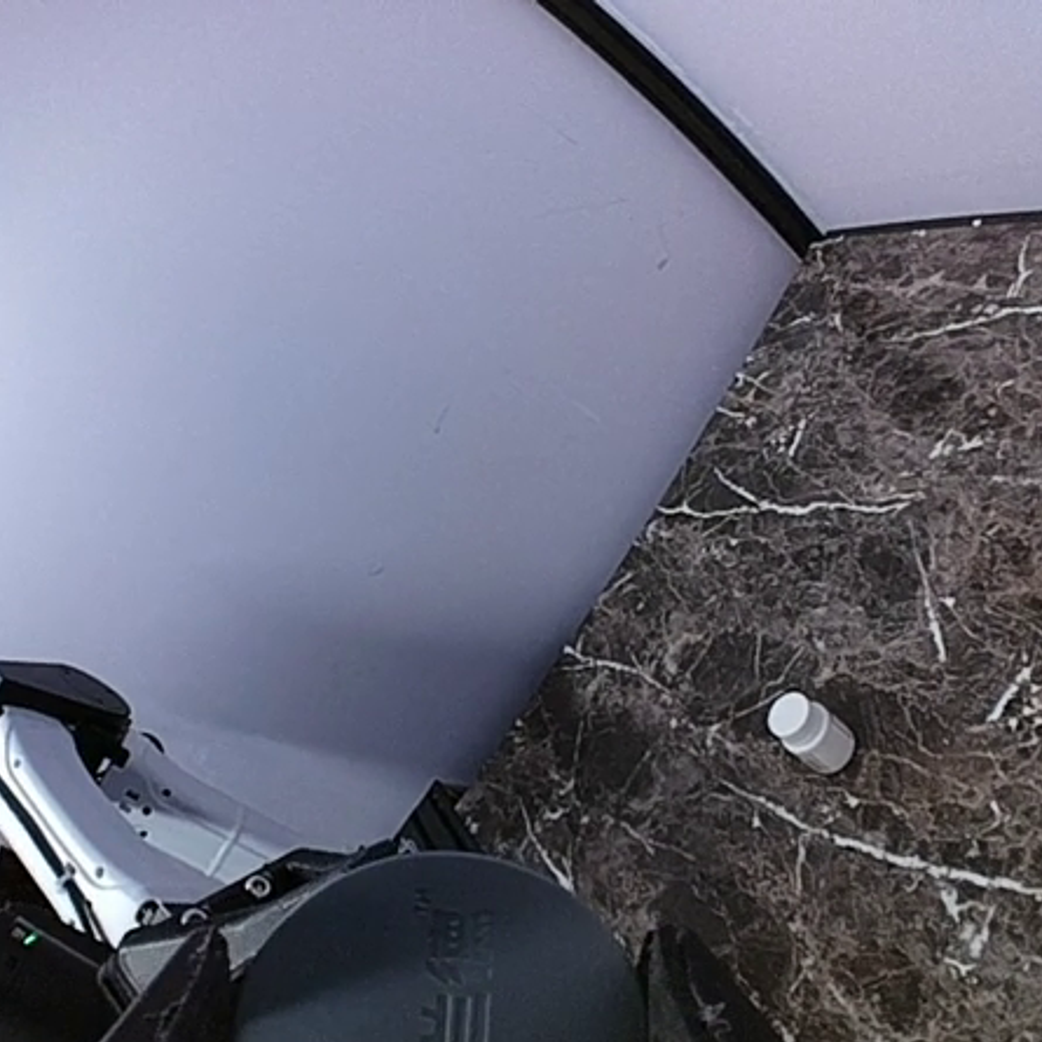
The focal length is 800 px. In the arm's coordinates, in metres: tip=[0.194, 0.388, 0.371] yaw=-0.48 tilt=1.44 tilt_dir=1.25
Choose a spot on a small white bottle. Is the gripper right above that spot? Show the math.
Small white bottle: at (804, 727)
Going straight down, the gripper lands at: (440, 971)
Offset right in the image ≈ -0.043 m (measured parallel to the ground, though from here the point appears right of the landing spot)
Offset up in the image ≈ 0.237 m
Image right, in the arm's axes = (cos(yaw), sin(yaw)) = (cos(-0.48), sin(-0.48)) = (0.887, -0.462)
Image up, in the arm's axes = (-sin(yaw), cos(yaw)) = (0.462, 0.887)
Move = offset right × image right + offset up × image up = -0.043 × (0.887, -0.462) + 0.237 × (0.462, 0.887) = (0.071, 0.230) m
Target = tip + move = (0.194, 0.388) + (0.071, 0.230) = (0.265, 0.618) m
Length of the move = √(0.071² + 0.230²) = 0.241 m
Lined up (within 0.02 m)? 0.241 ≥ 0.02, so no
